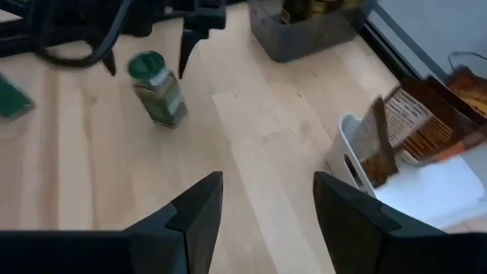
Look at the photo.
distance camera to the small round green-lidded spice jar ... 11.5 inches
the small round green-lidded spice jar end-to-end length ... 4.4 inches
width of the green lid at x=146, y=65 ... 1.7 inches
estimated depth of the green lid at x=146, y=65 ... 11.3 inches
